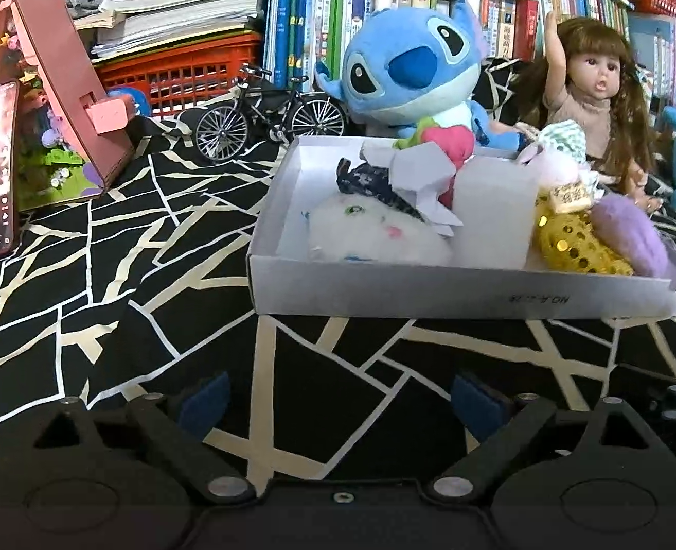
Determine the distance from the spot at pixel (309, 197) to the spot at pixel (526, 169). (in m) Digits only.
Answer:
0.168
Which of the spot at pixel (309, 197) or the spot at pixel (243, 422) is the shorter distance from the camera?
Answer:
spot at pixel (243, 422)
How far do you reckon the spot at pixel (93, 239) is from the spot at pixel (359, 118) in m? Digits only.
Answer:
0.292
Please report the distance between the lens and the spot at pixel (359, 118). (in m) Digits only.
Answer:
0.395
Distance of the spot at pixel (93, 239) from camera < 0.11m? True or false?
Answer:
false
